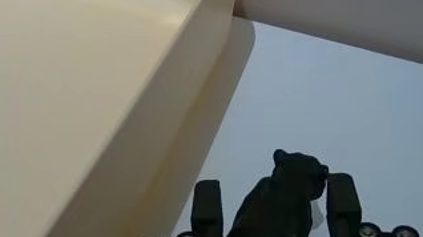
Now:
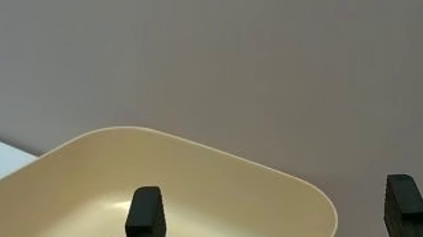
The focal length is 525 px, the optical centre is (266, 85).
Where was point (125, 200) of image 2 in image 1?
out of view
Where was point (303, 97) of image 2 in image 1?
out of view
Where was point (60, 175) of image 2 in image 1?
out of view
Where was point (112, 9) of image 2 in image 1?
out of view
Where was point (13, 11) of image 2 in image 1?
out of view
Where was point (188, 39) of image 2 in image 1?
out of view
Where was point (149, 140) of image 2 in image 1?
out of view
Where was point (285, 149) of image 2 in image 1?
out of view
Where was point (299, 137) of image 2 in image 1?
out of view
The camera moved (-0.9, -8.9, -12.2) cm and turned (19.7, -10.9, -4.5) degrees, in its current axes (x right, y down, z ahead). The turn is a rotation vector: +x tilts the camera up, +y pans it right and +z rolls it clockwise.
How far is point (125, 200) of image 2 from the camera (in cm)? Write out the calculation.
Match in image 1: out of view, so can't triangulate
Depth by eye ≈ 49.1 cm
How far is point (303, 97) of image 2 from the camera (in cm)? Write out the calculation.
Match in image 1: out of view, so can't triangulate
Depth by eye ≈ 40.5 cm
